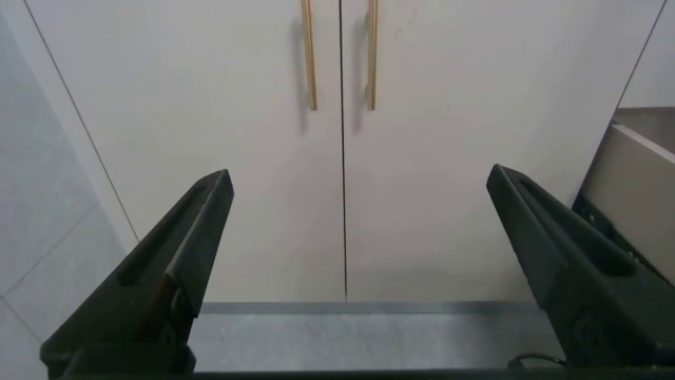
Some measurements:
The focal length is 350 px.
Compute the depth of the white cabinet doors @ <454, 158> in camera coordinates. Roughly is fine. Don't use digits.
fifty-one centimetres

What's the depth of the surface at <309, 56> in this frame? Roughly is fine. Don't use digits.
forty centimetres

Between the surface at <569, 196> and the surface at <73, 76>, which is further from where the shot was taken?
the surface at <569, 196>

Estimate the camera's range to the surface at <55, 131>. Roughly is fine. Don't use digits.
forty-nine centimetres

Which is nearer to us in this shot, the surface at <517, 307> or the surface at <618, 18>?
the surface at <618, 18>

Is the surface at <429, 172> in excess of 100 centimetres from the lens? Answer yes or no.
no

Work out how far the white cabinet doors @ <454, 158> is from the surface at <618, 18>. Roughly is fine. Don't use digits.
twenty-five centimetres

